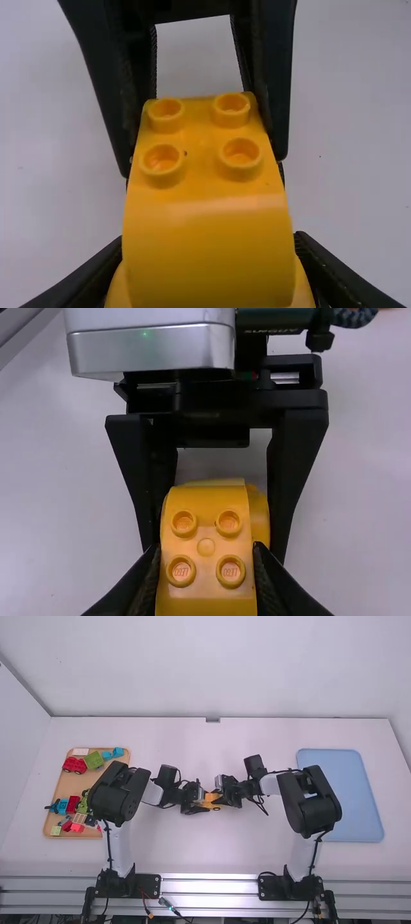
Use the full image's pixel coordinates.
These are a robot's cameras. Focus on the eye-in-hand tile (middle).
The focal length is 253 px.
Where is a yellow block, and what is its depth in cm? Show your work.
Position in the image: (206, 587)
Endpoints: (161, 544), (252, 551)
Size in the image = √((252 − 161)² + (551 − 544)²) = 91 px
Real size ≈ 3.3 cm
Distance from the camera = focal length × real size ÷ size in the image = 253 × 3.3 ÷ 91 = 9.2 cm
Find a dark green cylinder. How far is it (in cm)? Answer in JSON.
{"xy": [276, 319], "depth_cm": 7.8}
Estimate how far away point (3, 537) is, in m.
0.159
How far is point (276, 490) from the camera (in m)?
0.112
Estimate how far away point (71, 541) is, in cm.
15.5
